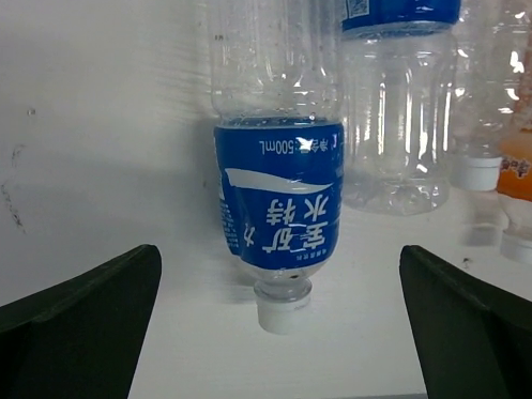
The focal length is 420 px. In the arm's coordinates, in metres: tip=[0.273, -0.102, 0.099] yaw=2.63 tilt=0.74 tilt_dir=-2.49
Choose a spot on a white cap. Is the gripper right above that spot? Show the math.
White cap: at (476, 174)
Where the gripper would land: (246, 221)
Error right in the picture ≈ 0.144 m
Error up in the picture ≈ 0.013 m
Picture right, in the arm's axes = (cos(yaw), sin(yaw)) = (cos(2.63), sin(2.63)) = (-0.872, 0.490)
Picture up, in the arm's axes = (-sin(yaw), cos(yaw)) = (-0.490, -0.872)
Move = error right × picture right + error up × picture up = 0.144 × (-0.872, 0.490) + 0.013 × (-0.490, -0.872) = (-0.132, 0.059) m
New position = tip + move = (0.273, -0.102) + (-0.132, 0.059) = (0.141, -0.043) m
Distance to move = √((-0.132)² + 0.059²) = 0.145 m
Lined up (within 0.02 m)? 0.145 ≥ 0.02, so no
